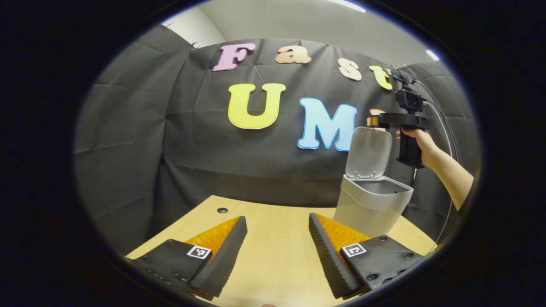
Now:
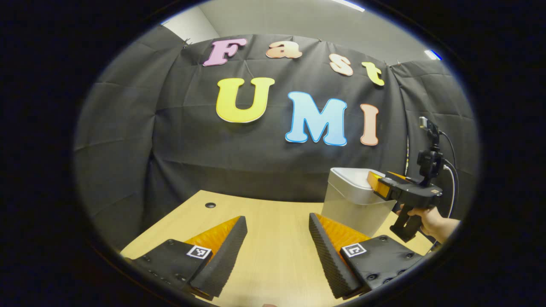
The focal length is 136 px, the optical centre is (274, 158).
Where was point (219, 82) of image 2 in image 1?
[230, 88]
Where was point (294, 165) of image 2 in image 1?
[307, 171]
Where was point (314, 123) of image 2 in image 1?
[326, 130]
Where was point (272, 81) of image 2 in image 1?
[283, 87]
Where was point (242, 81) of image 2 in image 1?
[253, 86]
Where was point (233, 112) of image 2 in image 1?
[246, 118]
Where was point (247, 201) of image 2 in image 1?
[259, 206]
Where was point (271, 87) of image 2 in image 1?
[282, 93]
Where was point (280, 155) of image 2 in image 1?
[292, 162]
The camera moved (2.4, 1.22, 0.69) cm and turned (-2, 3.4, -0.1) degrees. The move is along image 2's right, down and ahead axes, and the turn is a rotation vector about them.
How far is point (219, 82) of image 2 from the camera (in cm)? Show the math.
Match in image 1: (230, 88)
Lens distortion: too large to triangulate
Estimated depth ≈ 62.9 cm
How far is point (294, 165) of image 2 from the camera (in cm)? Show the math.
Match in image 1: (307, 171)
Lens distortion: small
Corrected for the turn = (307, 171) rotated by (2, -3.4, 0.1) degrees = (298, 166)
Parallax in x = 298 - 294 = 4 px, too small to triangulate
Estimated depth ≈ 73.0 cm
